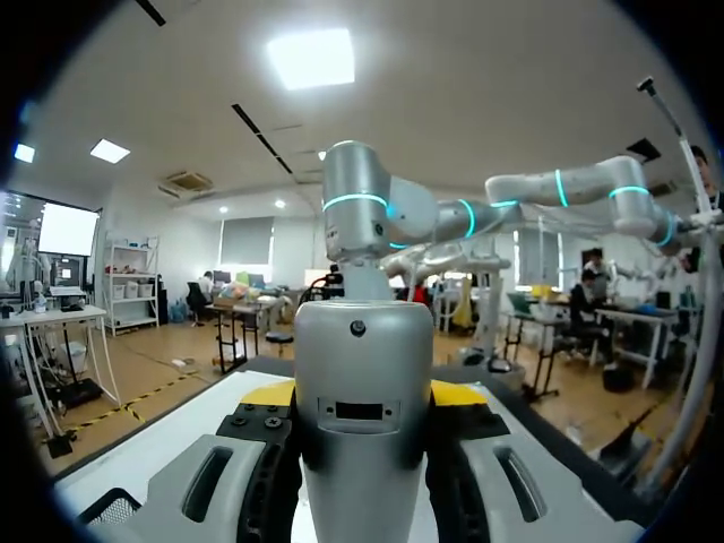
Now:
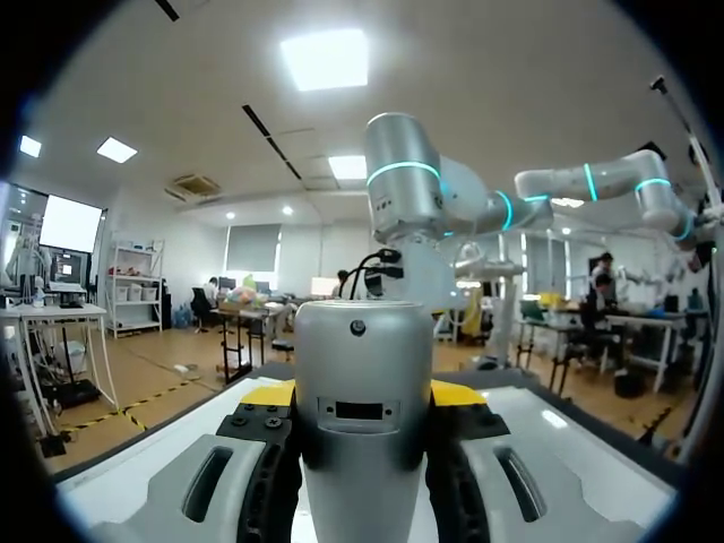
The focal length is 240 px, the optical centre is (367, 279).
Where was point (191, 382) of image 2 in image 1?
[189, 376]
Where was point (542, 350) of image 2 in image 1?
[532, 341]
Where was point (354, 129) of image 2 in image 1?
[342, 125]
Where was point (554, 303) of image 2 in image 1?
[546, 295]
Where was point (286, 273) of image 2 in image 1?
[280, 265]
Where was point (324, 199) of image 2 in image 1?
[315, 192]
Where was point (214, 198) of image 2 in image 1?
[207, 193]
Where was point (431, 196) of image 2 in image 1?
[373, 224]
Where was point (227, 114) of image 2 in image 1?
[218, 113]
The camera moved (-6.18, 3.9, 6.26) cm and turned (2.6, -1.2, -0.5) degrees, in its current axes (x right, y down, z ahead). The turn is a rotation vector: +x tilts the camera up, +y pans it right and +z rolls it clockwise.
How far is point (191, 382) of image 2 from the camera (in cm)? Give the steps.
In image 1: (189, 376)
Lens distortion: too large to triangulate
Depth by eye ≈ 167.2 cm
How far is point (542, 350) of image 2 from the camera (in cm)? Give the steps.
In image 1: (532, 341)
Lens distortion: too large to triangulate
Depth by eye ≈ 287.0 cm
